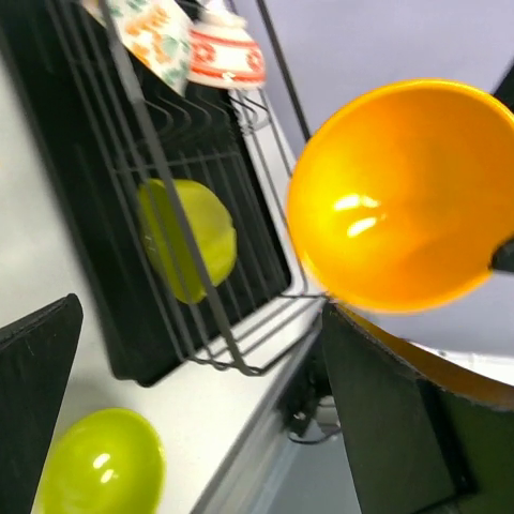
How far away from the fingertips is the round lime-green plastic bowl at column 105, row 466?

28.0 centimetres

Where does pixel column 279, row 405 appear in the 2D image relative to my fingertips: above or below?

below

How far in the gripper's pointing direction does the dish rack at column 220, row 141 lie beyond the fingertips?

36.0 centimetres

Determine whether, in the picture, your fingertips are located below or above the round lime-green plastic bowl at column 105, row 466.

above

